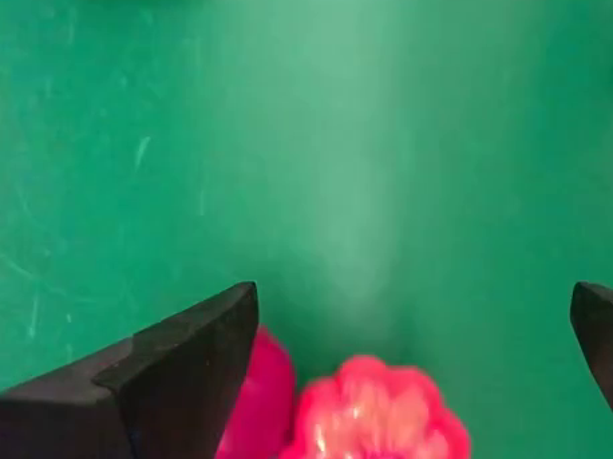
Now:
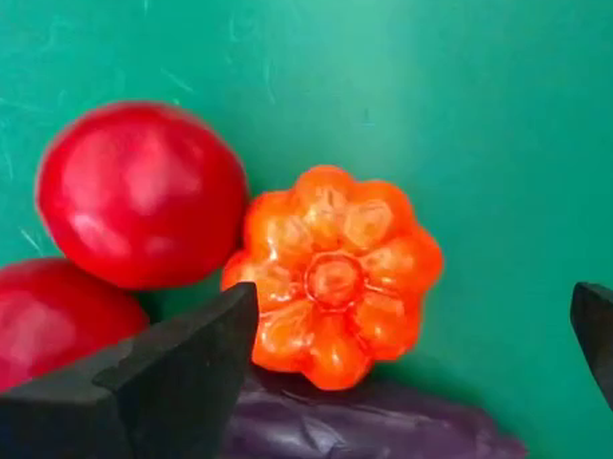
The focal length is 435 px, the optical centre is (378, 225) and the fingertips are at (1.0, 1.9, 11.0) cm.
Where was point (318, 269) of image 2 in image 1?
out of view
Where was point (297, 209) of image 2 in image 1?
[346, 408]
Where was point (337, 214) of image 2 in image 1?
[383, 413]
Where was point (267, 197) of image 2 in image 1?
[316, 395]
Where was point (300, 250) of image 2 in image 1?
[351, 451]
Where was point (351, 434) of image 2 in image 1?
out of view
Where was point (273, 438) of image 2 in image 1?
out of view
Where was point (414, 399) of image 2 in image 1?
out of view
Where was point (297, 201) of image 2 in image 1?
[345, 399]
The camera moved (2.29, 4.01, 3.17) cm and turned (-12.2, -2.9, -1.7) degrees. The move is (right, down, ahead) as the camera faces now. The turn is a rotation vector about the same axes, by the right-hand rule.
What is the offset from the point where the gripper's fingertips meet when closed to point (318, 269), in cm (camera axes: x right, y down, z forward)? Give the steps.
Same point in image 1: out of view, so can't triangulate
Depth by eye ≈ 15.3 cm
Right of the camera = (x − centre x) × depth ÷ focal length = (318 − 378) × 15.3 ÷ 435 = -2.1 cm
Down from the camera = (y − centre y) × depth ÷ focal length = (269 − 225) × 15.3 ÷ 435 = 1.5 cm
From the fingertips = (right, down, depth) − fingertips = (-2.1, 1.5, 15.3) − (1.0, 1.9, 11.0) = (-3.1, -0.4, 4.3) cm
If I closed now, would that point be between the fingertips? no
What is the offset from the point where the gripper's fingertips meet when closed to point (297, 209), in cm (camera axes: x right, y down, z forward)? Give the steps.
Same point in image 1: (346, 408)
Lens distortion: small
With the camera's turn undone = (346, 408) rotated by (12.2, 2.9, 1.7) degrees = (366, 306)
Disparity in y = 306 − 209 = 97 px
Pixels from centre = 306 − 225 = 81 px
Depth = (focal length × move down − pixels from centre × move ahead) ÷ disparity = (435 × 4.01 − 81 × 3.17) ÷ 97 = (1744.35 − 256.77) ÷ 97 = 1487.58 ÷ 97 = 15.3 cm
Right of the camera = (x − centre x) × depth ÷ focal length = (297 − 378) × 15.3 ÷ 435 = -2.8 cm
Down from the camera = (y − centre y) × depth ÷ focal length = (209 − 225) × 15.3 ÷ 435 = -0.6 cm
From the fingertips = (right, down, depth) − fingertips = (-2.8, -0.6, 15.3) − (1.0, 1.9, 11.0) = (-3.8, -2.5, 4.3) cm
If I closed now, would that point be between the fingertips? no
